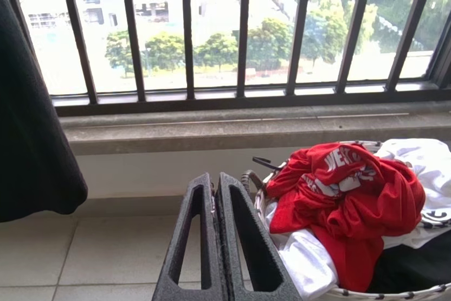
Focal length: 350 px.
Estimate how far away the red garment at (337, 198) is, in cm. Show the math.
Physical size ≈ 19.2 cm
Endpoints: (289, 160), (385, 235)
Size in pixels = √((385 − 289)² + (235 − 160)²) = 122 px
Distance = focal length × physical size / size in pixels = 350 × 19.2 / 122 = 55.1 cm
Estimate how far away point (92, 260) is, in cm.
94.6
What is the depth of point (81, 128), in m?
0.915
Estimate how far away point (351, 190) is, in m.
0.509
